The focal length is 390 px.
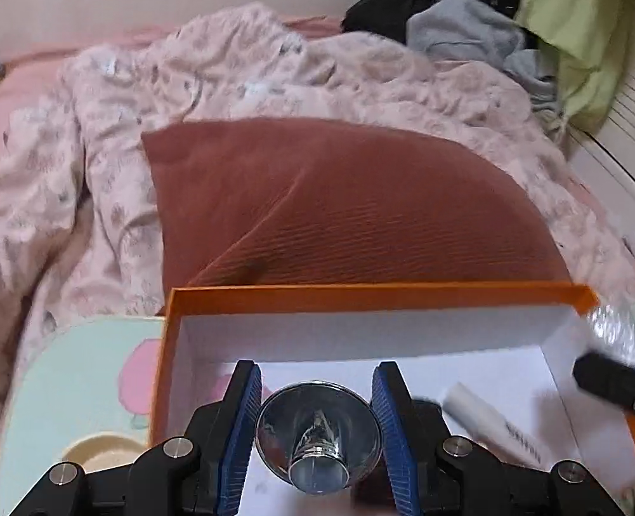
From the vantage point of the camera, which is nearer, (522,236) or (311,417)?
(311,417)

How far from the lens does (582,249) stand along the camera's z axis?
1.551ft

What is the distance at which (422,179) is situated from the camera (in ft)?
0.826

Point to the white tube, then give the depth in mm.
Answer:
[491, 421], 186 mm

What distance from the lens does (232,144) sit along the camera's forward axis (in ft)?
0.982

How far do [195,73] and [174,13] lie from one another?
1.579ft

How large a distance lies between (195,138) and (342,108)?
222mm

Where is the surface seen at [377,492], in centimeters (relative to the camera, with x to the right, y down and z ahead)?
(3.0, 11.3, 16.3)

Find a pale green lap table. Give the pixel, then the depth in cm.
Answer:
(73, 388), 18.5 cm

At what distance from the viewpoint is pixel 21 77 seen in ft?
2.487

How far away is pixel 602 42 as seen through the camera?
579mm

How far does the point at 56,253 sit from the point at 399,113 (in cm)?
51.3

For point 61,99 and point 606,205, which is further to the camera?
point 606,205

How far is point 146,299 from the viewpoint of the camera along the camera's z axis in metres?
0.324

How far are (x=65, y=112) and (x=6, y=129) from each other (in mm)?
102

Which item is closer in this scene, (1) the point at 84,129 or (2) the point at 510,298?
(2) the point at 510,298

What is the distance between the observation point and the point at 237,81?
0.653m

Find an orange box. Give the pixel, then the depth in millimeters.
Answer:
[380, 293], 180 millimeters

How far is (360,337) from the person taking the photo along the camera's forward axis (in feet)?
0.655

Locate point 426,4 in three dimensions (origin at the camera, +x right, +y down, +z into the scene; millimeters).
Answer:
(303, -705, 888)
